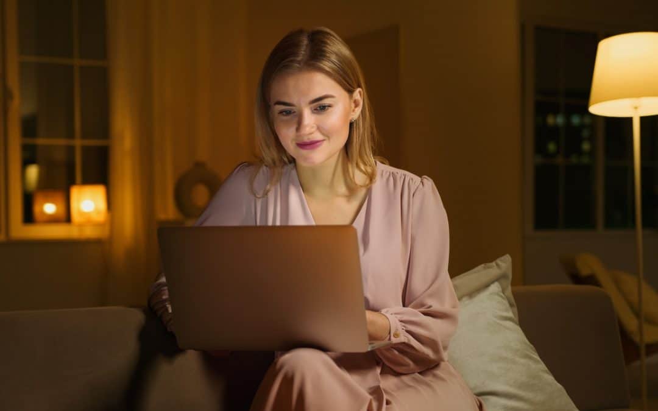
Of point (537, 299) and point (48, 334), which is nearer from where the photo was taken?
point (48, 334)

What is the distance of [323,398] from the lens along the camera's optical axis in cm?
126

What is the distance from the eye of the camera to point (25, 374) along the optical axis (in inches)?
57.7

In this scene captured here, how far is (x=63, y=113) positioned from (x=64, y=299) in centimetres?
119

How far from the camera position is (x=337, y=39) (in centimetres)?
159

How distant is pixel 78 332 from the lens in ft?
4.97

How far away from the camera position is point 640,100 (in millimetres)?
3008

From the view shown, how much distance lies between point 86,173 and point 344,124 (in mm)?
3665

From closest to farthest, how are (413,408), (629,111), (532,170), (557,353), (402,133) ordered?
(413,408) < (557,353) < (629,111) < (402,133) < (532,170)

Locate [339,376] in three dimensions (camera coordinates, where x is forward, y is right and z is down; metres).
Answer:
(1.29, 0.02, 0.29)

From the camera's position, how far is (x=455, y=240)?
14.3ft

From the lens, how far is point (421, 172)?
4.57m

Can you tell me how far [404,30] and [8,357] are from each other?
11.8ft

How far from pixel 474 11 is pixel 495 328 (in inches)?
115

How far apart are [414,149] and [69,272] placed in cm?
229

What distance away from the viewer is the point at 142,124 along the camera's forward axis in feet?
16.0

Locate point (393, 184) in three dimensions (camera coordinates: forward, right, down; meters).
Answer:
(1.69, 0.14, -0.05)

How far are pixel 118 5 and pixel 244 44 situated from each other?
96cm

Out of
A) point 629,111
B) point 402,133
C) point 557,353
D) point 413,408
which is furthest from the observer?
point 402,133

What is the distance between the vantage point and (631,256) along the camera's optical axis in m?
6.31

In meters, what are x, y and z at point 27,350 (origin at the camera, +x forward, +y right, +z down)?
(1.47, -0.58, 0.28)

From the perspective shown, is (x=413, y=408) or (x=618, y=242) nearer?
(x=413, y=408)

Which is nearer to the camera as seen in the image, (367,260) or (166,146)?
(367,260)
